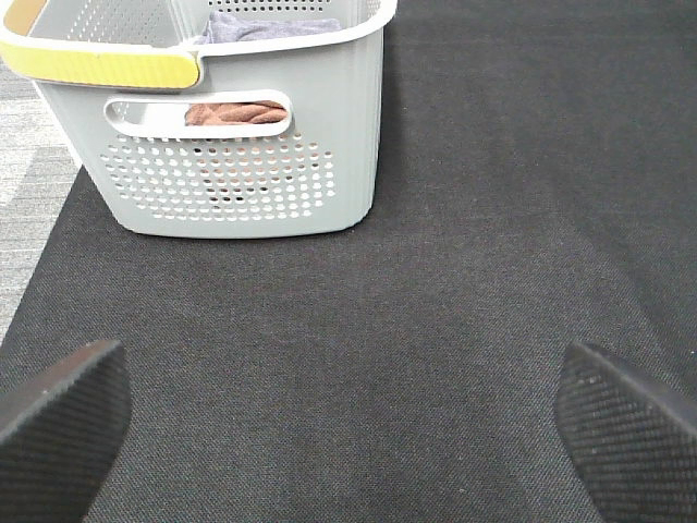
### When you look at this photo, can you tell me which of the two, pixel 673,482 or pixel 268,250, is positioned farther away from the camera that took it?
pixel 268,250

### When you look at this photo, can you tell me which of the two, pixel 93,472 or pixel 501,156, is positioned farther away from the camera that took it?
pixel 501,156

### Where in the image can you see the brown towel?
234,112

